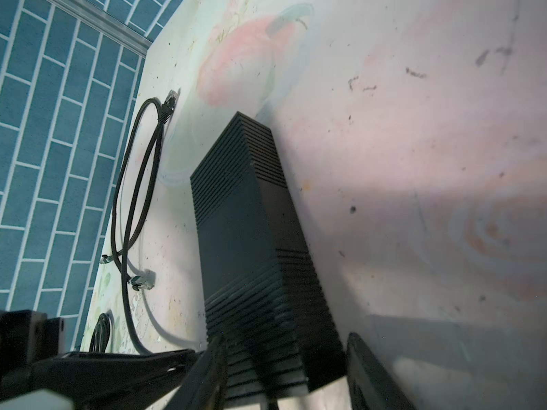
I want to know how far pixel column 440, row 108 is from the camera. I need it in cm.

Approximately 9 centimeters

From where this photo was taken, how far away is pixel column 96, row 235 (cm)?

Approximately 60 centimeters

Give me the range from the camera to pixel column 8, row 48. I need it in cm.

Approximately 48 centimeters

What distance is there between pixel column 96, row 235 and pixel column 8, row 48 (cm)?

Approximately 38 centimeters

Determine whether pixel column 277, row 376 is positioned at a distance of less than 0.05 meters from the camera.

No

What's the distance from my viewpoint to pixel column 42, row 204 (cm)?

Approximately 53 centimeters

